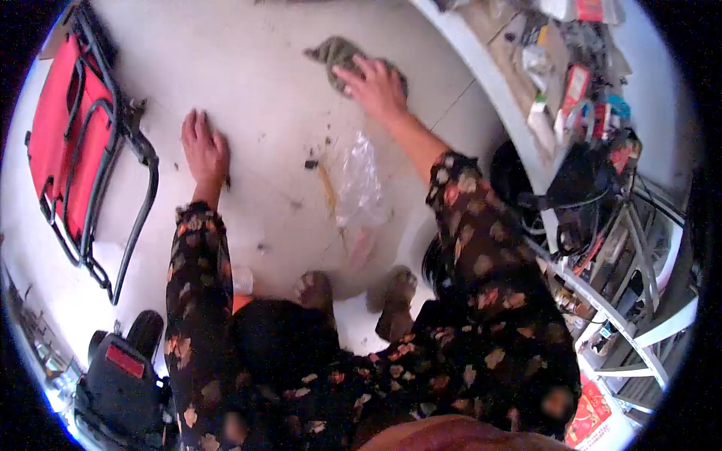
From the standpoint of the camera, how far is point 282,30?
1.251 feet

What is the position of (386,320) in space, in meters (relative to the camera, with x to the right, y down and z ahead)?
(0.106, 0.331, 0.693)

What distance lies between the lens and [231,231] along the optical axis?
0.499m

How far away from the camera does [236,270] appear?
20.99 inches

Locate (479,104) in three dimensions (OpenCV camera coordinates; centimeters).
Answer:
(29.9, -27.1, 44.4)

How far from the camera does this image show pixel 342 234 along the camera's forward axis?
0.564m

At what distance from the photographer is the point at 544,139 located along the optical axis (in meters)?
0.241

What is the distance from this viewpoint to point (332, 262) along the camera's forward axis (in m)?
0.598

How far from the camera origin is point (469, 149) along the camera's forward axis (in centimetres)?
49.4

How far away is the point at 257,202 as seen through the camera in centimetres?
48.8

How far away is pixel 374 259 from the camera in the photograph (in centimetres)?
63.7

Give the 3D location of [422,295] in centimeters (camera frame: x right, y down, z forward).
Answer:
(21.2, 23.8, 66.6)
